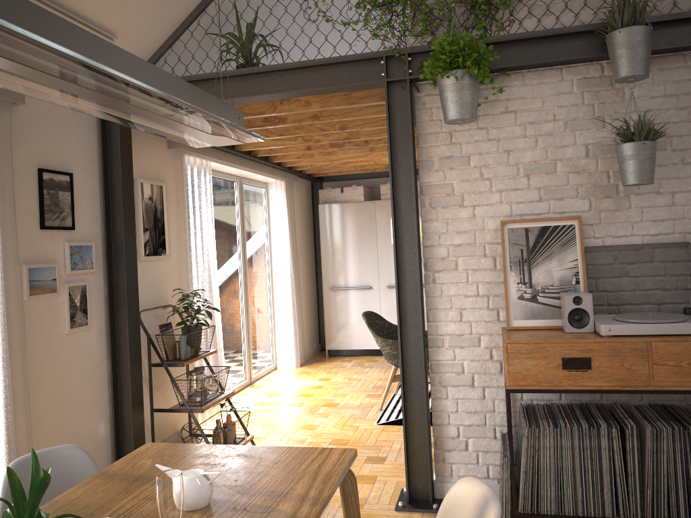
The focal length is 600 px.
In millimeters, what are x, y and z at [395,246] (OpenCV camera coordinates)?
(274, 71, 3308)

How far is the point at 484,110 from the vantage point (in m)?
3.29

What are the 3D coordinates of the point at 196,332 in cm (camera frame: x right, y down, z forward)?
(-105, 70, 424)

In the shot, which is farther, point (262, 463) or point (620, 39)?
point (620, 39)

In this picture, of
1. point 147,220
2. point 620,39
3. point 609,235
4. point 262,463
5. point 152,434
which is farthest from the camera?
point 147,220

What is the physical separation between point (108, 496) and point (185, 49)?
2.75m

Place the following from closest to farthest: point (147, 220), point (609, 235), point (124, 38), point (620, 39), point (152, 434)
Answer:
point (620, 39) → point (609, 235) → point (124, 38) → point (152, 434) → point (147, 220)

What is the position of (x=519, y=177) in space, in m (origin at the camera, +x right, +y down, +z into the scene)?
(0.95, -0.31, 3.25)

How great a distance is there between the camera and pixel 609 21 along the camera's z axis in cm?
295

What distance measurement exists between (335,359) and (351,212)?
1.90 meters

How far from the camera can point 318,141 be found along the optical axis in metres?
5.37

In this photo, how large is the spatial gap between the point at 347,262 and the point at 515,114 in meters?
4.69

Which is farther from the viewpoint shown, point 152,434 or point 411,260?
point 152,434

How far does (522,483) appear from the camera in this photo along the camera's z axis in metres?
2.81

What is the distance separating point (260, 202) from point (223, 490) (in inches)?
215

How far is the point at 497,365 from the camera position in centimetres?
327

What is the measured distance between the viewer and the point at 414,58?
11.0 ft

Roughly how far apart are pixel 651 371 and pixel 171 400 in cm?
327

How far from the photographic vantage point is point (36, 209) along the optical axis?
10.6ft

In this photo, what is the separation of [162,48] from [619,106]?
2.68 meters

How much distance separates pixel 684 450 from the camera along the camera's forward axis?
265 centimetres

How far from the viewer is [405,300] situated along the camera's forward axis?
11.0ft
